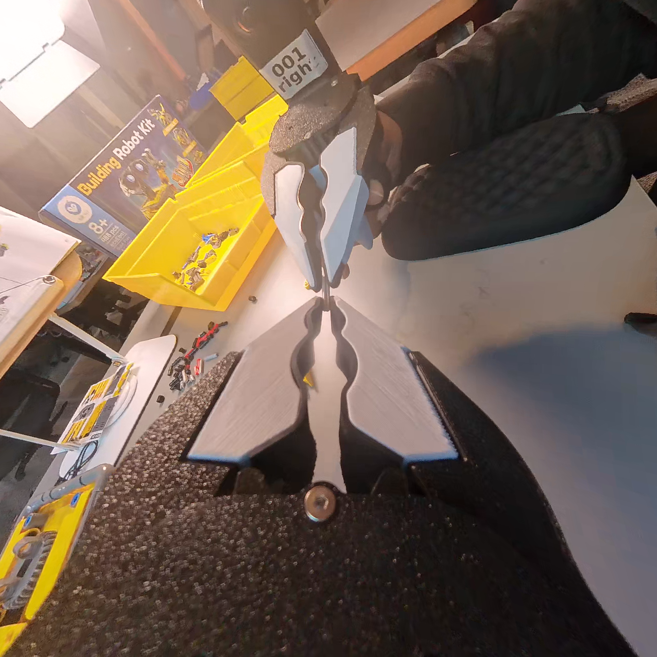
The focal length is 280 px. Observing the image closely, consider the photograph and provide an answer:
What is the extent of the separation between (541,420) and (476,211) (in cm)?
16.6

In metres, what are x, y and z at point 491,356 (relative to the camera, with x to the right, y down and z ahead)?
(0.108, 0.019, 0.184)

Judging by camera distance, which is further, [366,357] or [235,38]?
[235,38]

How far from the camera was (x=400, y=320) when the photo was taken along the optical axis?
237 mm

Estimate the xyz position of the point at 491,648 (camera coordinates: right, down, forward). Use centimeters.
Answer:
(2.2, 4.3, 3.7)

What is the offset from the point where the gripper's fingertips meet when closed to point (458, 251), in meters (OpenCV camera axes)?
(0.113, -0.052, 0.087)

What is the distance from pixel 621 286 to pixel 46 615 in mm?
260

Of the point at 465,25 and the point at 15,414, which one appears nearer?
the point at 465,25

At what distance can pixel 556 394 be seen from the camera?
0.508 feet

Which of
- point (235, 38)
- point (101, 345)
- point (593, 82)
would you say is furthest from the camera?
point (101, 345)

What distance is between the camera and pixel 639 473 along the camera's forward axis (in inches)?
4.91

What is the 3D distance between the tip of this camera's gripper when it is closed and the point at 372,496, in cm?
11.0

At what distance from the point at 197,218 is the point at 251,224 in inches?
9.81

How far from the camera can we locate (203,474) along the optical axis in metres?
0.060

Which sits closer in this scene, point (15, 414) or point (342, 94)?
point (342, 94)

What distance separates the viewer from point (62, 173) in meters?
0.509

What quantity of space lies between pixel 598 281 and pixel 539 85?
0.191 metres

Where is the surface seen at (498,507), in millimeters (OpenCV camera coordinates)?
(34, 36, 55)

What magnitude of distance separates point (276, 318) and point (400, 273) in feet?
0.510

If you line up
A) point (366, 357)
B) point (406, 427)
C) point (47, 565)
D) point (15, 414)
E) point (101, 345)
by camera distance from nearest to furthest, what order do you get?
point (406, 427) < point (366, 357) < point (47, 565) < point (101, 345) < point (15, 414)

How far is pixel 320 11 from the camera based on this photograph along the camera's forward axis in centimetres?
211.7

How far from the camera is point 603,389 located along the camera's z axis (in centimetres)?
14.6

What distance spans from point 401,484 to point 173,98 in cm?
86.3

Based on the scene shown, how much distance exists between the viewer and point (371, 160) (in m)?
0.162

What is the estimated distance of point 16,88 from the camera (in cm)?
48.9

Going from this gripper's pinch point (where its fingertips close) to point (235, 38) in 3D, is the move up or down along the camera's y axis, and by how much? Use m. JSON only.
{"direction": "up", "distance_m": 0.158}

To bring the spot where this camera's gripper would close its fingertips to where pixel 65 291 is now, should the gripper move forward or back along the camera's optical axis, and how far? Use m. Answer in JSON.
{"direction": "forward", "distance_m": 0.217}
